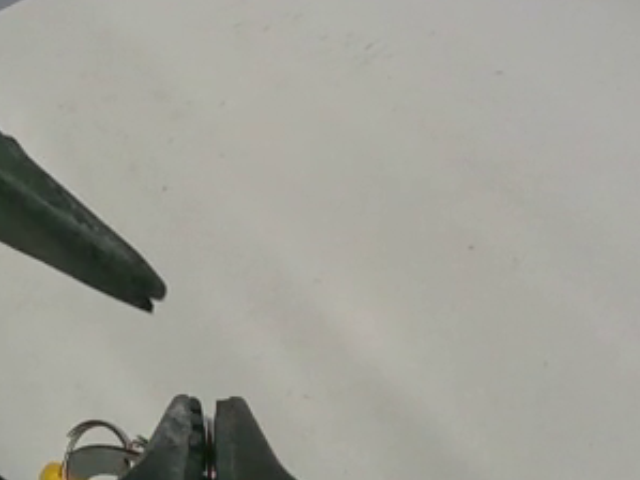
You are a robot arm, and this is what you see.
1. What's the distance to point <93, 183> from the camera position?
58.5cm from the camera.
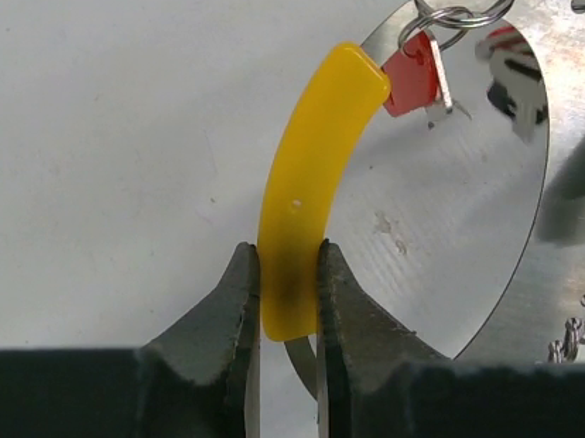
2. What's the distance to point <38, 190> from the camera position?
27.5cm from the camera.
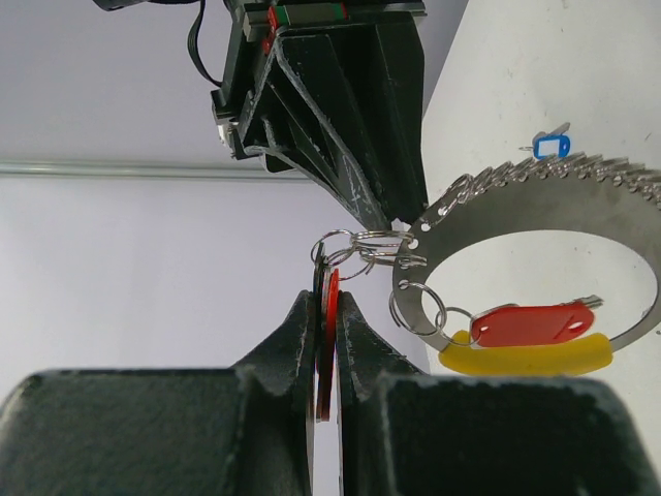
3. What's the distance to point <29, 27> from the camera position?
62.1cm from the camera.
